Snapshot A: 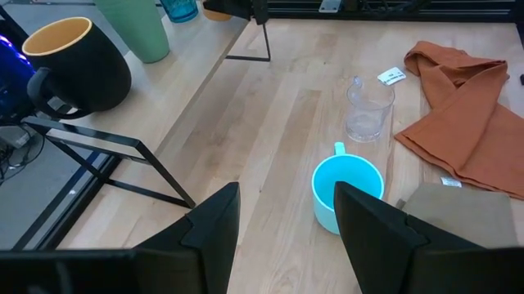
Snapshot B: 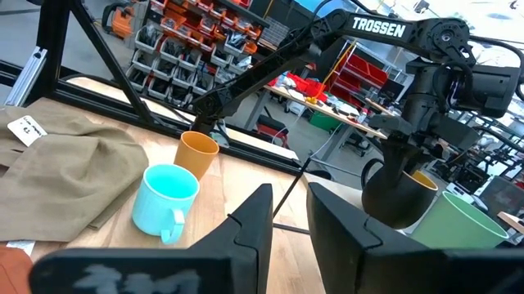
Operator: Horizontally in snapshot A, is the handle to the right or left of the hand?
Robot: Left
